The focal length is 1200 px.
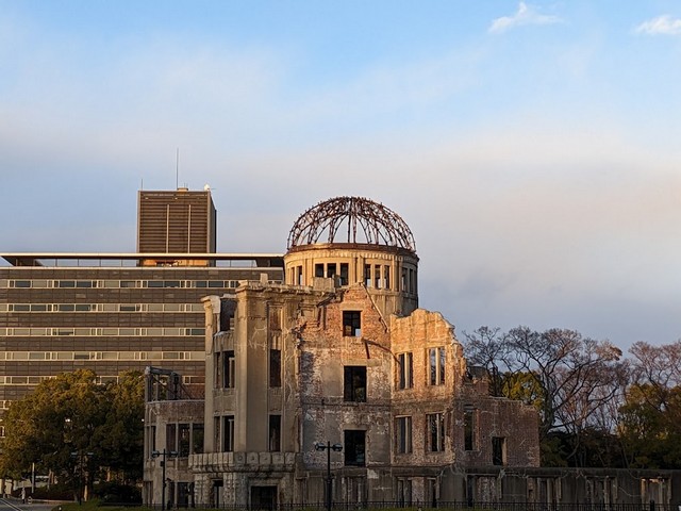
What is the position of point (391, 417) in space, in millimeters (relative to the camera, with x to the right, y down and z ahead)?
(3343, 10733, 79250)

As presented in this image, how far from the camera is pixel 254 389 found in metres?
75.7

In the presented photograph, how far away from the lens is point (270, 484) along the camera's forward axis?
75.3m

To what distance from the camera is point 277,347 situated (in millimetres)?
77250

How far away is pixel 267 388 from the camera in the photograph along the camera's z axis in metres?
76.2

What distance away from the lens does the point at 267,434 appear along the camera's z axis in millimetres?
75500

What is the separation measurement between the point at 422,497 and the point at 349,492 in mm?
4679

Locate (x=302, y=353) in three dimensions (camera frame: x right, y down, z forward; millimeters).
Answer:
(-2453, 6392, 77812)

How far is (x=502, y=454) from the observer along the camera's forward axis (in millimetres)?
76500

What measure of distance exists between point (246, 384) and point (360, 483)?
9.71 meters

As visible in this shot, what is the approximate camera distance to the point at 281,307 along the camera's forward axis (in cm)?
7781

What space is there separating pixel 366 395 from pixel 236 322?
396 inches

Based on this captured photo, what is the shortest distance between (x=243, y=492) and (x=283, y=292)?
1298cm

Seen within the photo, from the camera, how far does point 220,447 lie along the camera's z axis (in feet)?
251

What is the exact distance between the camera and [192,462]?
7925 cm

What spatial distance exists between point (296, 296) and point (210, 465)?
480 inches

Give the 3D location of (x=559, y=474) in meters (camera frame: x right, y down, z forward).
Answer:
(13.58, 13.58, 74.44)

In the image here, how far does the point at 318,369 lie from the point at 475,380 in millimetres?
10279
